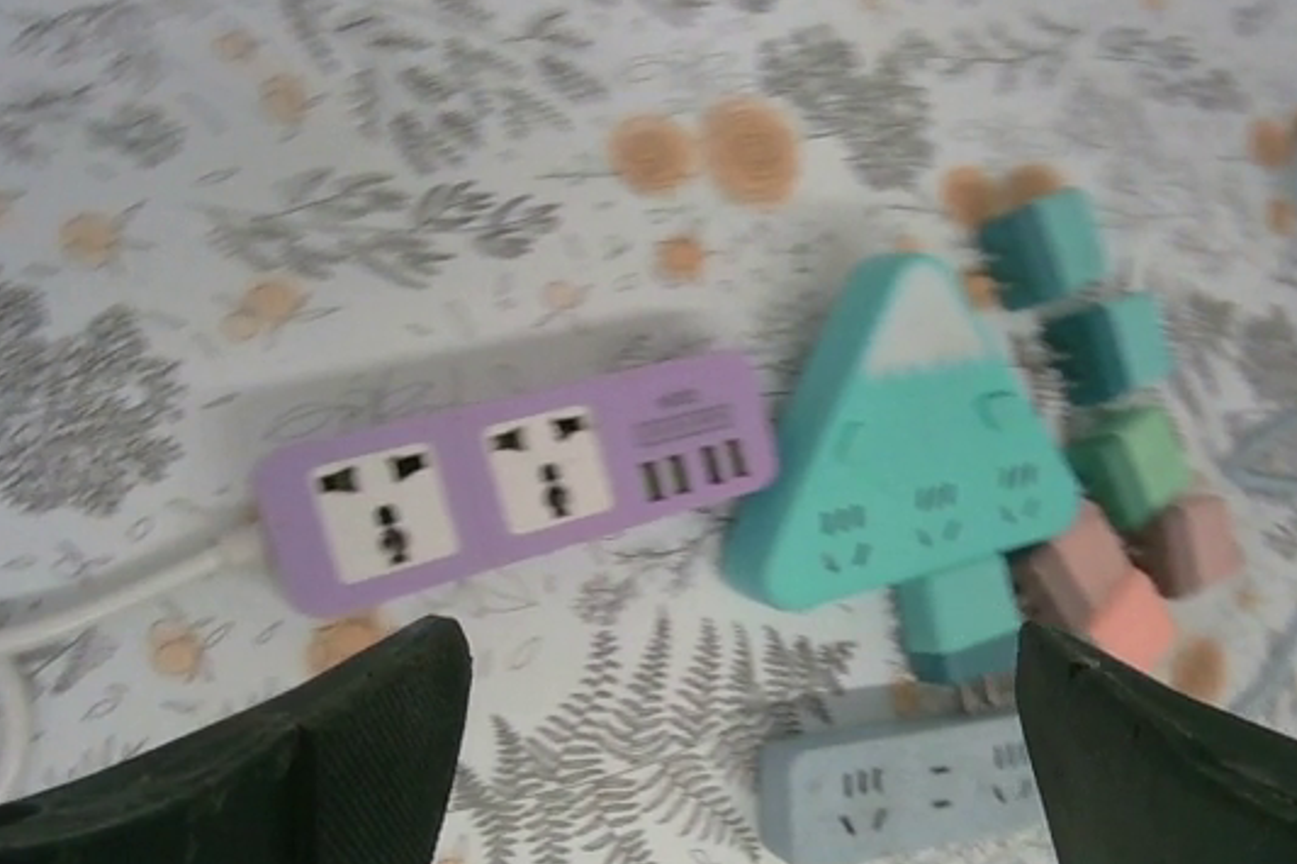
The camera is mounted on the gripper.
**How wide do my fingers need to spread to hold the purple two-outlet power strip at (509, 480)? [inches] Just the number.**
1.8

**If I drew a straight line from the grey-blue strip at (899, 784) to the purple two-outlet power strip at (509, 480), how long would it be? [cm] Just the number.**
18.0

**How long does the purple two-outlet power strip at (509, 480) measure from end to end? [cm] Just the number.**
15.9

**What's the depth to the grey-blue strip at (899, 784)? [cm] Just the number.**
34.9

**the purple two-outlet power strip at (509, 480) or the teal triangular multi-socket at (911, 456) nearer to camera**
purple two-outlet power strip

